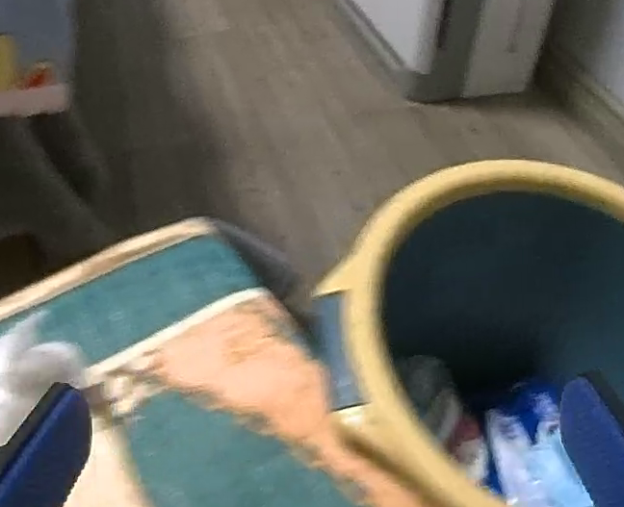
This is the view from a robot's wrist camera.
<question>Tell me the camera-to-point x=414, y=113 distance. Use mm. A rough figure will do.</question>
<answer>~862mm</answer>
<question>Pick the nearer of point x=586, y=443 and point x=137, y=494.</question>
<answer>point x=586, y=443</answer>
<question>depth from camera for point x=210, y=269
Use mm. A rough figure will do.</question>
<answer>~334mm</answer>
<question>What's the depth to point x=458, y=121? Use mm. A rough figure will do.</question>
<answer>~858mm</answer>
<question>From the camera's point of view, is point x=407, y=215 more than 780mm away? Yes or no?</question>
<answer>no</answer>
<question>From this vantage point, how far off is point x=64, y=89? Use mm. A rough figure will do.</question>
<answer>~366mm</answer>
